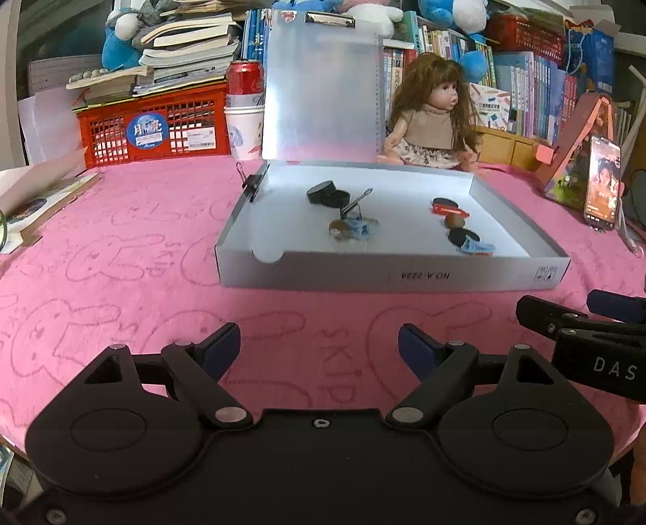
The surface at (369, 77) — depth (centimetres)?
approx. 51.0 centimetres
Where along the depth axis is the surface at (346, 263), counting from the camera (centimetres)?
approx. 20.1 centimetres
Pick the nearer of the surface at (512, 58) and the surface at (370, 351).
the surface at (370, 351)
What is the distance between the camera and the surface at (316, 473) (centimetres)?
approx. 4.4 centimetres
Along the viewing direction, how far away is the surface at (462, 222) (centimetres)?
approx. 29.8 centimetres
Estimate how far from the lens the surface at (157, 186) is. I need it in centimetres.
approx. 40.1 centimetres
